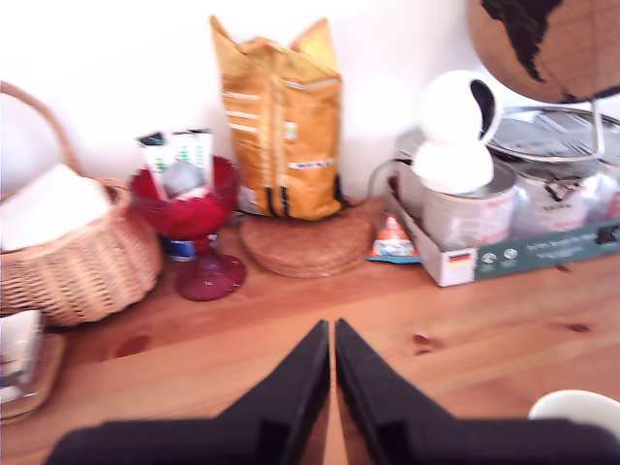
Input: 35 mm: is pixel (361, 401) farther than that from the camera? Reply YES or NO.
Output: YES
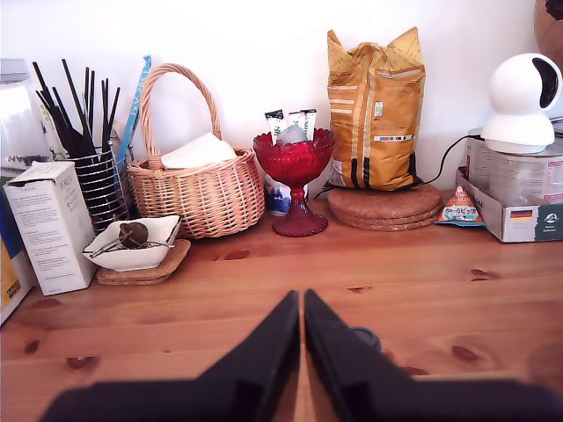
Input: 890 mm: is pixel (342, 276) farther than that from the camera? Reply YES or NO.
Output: NO
